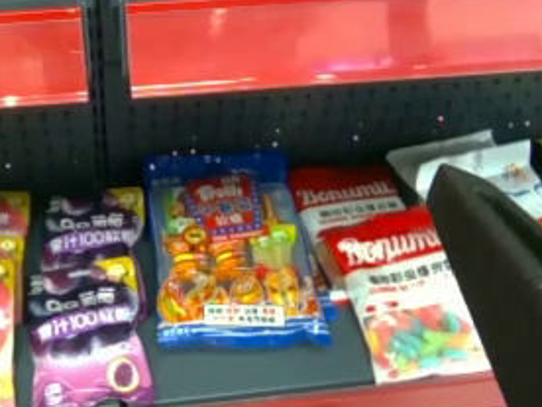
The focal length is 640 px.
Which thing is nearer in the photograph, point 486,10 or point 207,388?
point 486,10

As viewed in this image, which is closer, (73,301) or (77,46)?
(77,46)

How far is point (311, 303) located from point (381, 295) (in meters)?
0.07

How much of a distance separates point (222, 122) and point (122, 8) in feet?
1.48

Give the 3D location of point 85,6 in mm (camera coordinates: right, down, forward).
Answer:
(-74, -79, 247)

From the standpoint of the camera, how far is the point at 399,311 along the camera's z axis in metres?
0.64

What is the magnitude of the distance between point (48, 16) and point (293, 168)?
55.3 centimetres

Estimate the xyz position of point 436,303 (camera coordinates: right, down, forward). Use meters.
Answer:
(0.152, 0.096, 0.646)

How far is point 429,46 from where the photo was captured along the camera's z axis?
0.947 feet

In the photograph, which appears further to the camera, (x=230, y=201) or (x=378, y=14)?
(x=230, y=201)

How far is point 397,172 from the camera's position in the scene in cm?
77.0

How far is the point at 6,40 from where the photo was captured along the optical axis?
0.24 metres

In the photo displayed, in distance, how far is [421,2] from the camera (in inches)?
11.03

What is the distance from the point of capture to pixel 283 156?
74.4 cm

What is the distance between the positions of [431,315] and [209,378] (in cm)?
21.9

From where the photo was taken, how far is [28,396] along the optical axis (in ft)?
1.75

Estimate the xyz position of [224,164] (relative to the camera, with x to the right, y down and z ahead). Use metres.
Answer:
(-0.054, -0.043, 0.712)

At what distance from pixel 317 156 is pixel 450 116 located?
159mm

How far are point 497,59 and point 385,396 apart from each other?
15.44 inches

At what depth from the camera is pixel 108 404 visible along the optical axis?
1.771ft

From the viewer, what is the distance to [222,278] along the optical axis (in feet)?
2.02
